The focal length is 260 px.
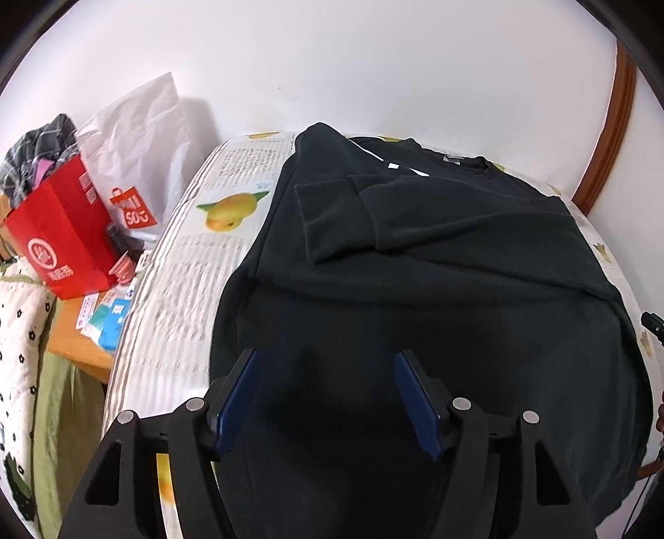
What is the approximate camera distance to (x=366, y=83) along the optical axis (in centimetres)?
33.6

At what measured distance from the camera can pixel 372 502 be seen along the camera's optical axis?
0.109 m

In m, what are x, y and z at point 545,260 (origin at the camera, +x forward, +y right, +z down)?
(0.240, 0.282, -0.035)

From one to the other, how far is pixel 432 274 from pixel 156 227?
0.448 m

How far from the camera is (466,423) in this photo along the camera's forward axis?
63 mm

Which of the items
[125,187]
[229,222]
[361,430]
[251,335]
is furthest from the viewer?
[125,187]

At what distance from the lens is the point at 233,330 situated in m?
0.167

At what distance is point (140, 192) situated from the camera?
31.8 centimetres

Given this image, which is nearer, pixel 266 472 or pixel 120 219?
pixel 266 472

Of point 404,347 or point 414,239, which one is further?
point 414,239

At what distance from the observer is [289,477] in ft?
0.380

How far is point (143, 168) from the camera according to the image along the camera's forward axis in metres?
0.299

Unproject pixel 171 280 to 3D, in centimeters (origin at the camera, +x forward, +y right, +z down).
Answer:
(19.8, -14.0, -0.6)

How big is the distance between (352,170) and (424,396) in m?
0.250

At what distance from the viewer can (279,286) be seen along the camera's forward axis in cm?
18.8

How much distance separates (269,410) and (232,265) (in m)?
0.127

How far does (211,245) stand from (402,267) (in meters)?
0.176
